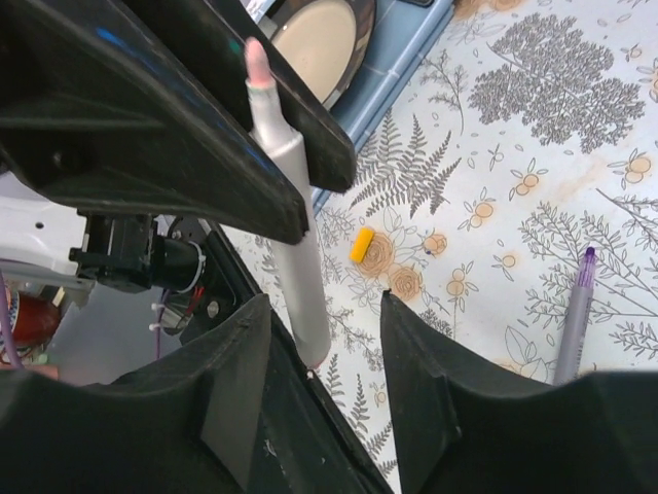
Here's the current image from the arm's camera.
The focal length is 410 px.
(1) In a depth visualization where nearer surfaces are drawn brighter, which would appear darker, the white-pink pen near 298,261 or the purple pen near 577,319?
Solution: the purple pen
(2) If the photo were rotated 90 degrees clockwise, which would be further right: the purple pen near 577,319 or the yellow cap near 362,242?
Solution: the yellow cap
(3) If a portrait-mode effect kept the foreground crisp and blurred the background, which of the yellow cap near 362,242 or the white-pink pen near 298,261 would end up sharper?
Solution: the white-pink pen
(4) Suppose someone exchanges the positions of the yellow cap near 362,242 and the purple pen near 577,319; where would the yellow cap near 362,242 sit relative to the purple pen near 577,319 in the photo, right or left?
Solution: right
